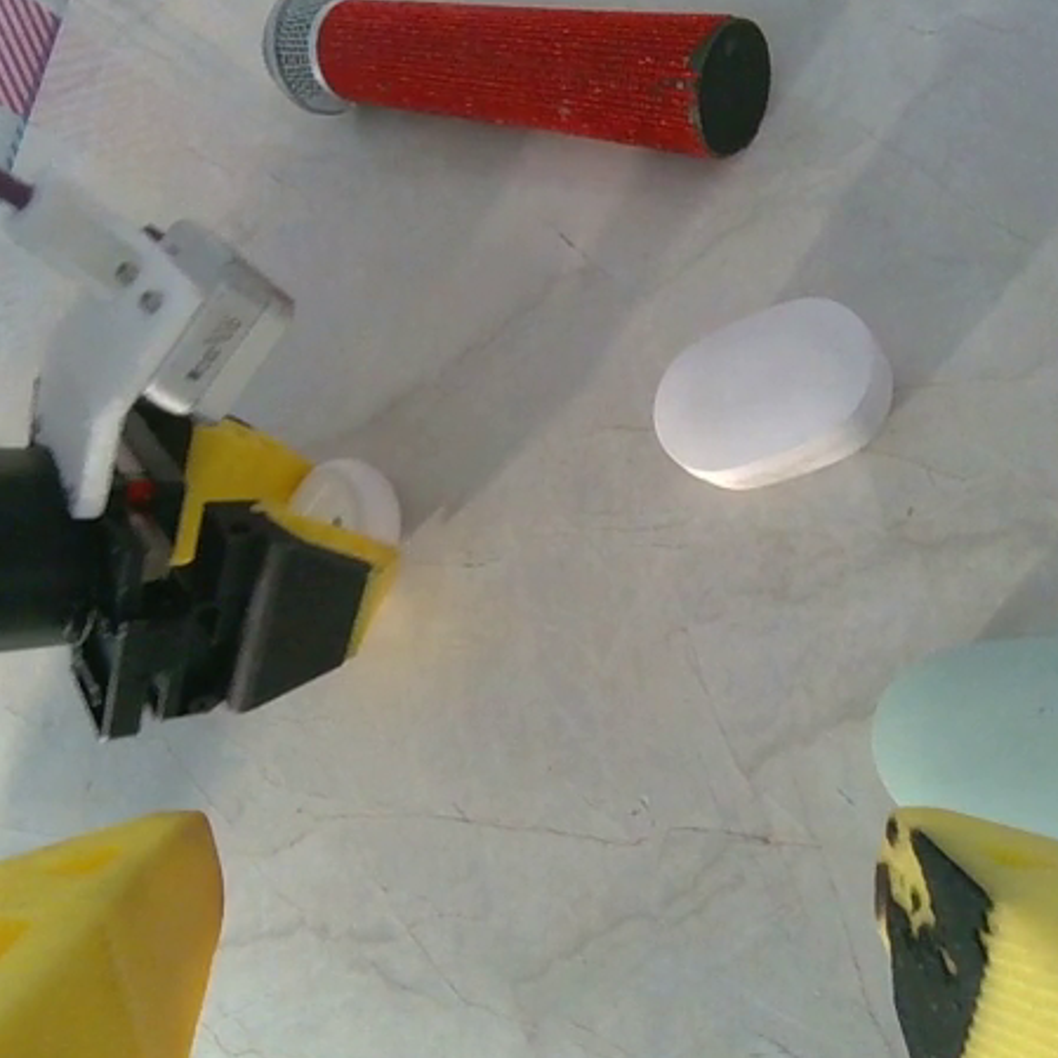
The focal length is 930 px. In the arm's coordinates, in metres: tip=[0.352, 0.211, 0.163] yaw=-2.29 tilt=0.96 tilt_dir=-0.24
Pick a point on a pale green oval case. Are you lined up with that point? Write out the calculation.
Pale green oval case: at (1042, 745)
Where the gripper would land if lowered vertically: (914, 849)
Gap right in the picture ≈ 0.033 m
Gap up in the picture ≈ 0.018 m
Picture right, in the arm's axes = (cos(yaw), sin(yaw)) = (cos(-2.29), sin(-2.29)) = (-0.659, -0.752)
Picture up, in the arm's axes = (-sin(yaw), cos(yaw)) = (0.752, -0.659)
Move = gap right × picture right + gap up × picture up = 0.033 × (-0.659, -0.752) + 0.018 × (0.752, -0.659) = (-0.008, -0.037) m
Target = tip + move = (0.352, 0.211) + (-0.008, -0.037) = (0.344, 0.174) m
Length of the move = √((-0.008)² + (-0.037)²) = 0.038 m
Lined up (within 0.02 m)? 0.038 ≥ 0.02, so no
